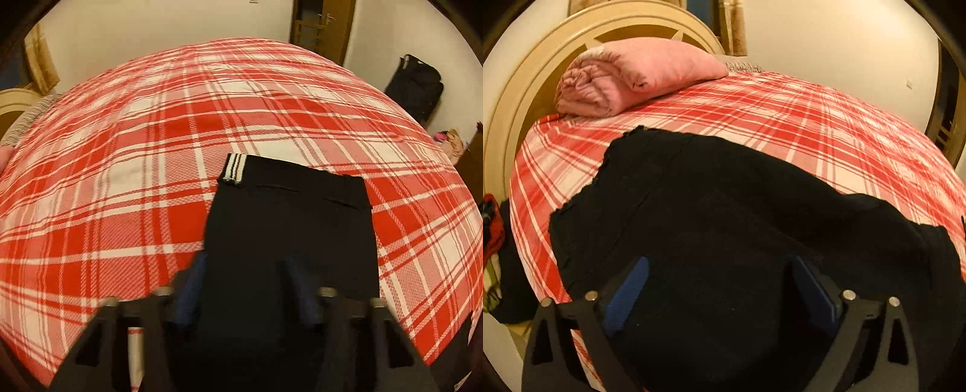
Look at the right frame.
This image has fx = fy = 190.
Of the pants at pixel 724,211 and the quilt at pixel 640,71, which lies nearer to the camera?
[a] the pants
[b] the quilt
a

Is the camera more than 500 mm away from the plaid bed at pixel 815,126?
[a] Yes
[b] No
b

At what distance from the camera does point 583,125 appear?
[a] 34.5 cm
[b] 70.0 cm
a

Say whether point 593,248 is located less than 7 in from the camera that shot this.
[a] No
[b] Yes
b

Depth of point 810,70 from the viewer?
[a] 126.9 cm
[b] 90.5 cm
a

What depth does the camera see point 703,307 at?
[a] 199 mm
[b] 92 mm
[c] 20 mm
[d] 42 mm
b

